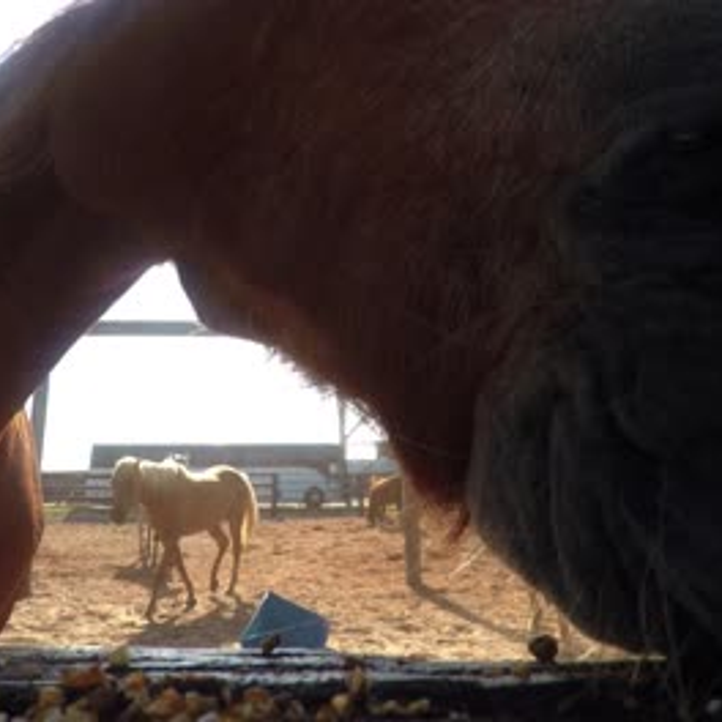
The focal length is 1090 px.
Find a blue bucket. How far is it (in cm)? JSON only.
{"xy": [285, 624], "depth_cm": 480.4}
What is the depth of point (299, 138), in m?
3.465
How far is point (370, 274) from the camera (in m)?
3.328
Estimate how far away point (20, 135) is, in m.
4.005
